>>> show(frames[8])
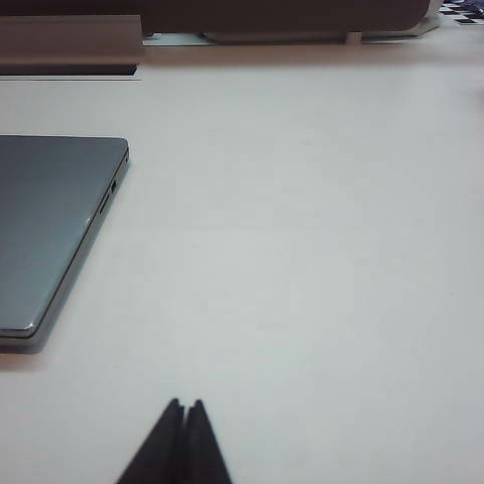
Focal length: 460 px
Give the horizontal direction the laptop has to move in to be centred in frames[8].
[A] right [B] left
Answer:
[A] right
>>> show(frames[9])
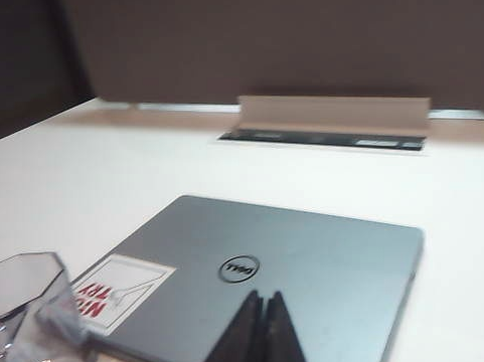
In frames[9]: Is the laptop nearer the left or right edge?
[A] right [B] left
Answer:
[A] right
